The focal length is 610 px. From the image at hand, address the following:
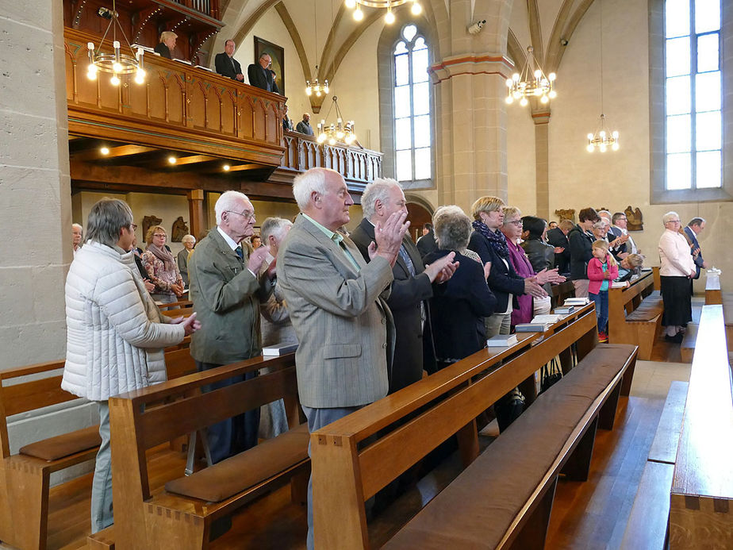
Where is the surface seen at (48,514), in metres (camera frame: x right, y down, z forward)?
(-1.54, 1.16, 2.96)

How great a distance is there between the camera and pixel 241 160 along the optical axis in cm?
998

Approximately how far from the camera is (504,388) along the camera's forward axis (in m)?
2.84

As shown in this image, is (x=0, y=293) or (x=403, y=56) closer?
(x=0, y=293)

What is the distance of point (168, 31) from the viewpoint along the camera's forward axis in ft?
34.8

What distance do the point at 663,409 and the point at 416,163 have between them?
45.7ft

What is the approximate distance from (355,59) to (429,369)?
15.6 m

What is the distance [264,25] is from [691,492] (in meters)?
16.9

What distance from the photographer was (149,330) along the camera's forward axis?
103 inches

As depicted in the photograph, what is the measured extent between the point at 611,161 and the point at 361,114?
22.8ft

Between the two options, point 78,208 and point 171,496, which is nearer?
point 171,496

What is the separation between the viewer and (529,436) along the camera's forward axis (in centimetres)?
270

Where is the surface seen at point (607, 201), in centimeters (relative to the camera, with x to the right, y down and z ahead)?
(607, -184, 1537)

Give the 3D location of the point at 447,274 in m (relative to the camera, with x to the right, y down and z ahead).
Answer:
(0.40, 0.00, 2.96)

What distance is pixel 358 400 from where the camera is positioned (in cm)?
217

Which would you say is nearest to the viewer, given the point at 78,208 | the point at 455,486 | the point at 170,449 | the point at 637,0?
the point at 455,486

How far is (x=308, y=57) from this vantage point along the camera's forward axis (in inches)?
691

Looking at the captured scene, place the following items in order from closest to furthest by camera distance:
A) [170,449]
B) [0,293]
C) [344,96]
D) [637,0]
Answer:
1. [0,293]
2. [170,449]
3. [637,0]
4. [344,96]

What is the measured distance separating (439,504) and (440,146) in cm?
909

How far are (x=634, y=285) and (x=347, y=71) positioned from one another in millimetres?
12289

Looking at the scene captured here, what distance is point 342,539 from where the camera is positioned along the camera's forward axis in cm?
170

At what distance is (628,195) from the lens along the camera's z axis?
49.5 feet

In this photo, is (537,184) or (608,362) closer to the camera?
(608,362)
